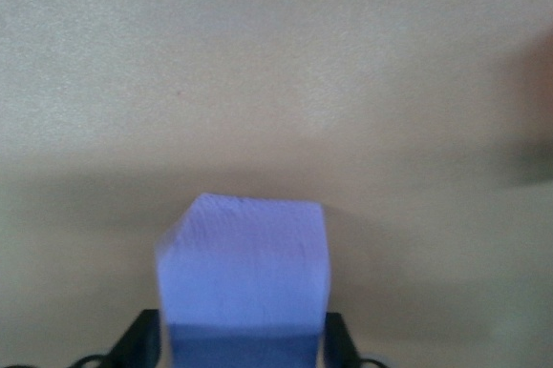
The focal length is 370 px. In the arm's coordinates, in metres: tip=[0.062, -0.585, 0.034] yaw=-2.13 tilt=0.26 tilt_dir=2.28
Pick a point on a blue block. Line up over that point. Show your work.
Blue block: at (244, 261)
Going straight down, the gripper lands at: (241, 338)
Offset right in the picture ≈ 0.004 m
Offset up in the picture ≈ 0.048 m
Picture right, in the arm's axes = (cos(yaw), sin(yaw)) = (cos(-2.13), sin(-2.13)) = (-0.531, -0.848)
Picture up, in the arm's axes = (-sin(yaw), cos(yaw)) = (0.848, -0.531)
Move = offset right × picture right + offset up × picture up = 0.004 × (-0.531, -0.848) + 0.048 × (0.848, -0.531) = (0.039, -0.029) m
Target = tip + move = (0.062, -0.585) + (0.039, -0.029) = (0.101, -0.614) m
Length of the move = √(0.039² + (-0.029)²) = 0.049 m
Lined up already (within 0.02 m)? 0.049 ≥ 0.02, so no
